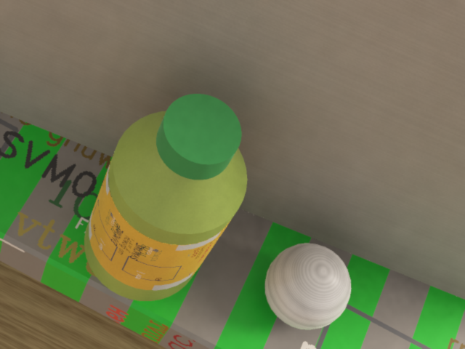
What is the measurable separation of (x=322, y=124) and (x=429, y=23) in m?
0.08

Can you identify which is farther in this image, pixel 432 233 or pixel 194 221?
pixel 432 233

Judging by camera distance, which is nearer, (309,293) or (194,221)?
(194,221)

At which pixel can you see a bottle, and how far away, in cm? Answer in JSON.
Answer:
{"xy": [166, 198], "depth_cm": 37.1}

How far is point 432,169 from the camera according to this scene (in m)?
0.41

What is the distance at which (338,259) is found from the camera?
1.460 feet

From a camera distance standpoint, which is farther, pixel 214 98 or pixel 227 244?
pixel 227 244

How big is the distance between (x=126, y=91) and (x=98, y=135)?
0.149ft

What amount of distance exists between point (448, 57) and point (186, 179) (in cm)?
10.6

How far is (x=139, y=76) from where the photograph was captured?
41.2 centimetres

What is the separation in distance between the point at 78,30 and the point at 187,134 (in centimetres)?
7.5

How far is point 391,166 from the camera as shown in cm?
41.5

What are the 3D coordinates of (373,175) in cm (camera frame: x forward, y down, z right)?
(42.4, 0.0, 6.2)

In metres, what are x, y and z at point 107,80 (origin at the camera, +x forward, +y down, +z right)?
(0.421, -0.041, -0.054)

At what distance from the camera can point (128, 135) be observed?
1.270 feet

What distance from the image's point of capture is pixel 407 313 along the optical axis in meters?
0.48

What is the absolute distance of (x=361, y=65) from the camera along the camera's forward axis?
365 millimetres

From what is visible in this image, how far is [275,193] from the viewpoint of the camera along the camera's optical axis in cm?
46.1
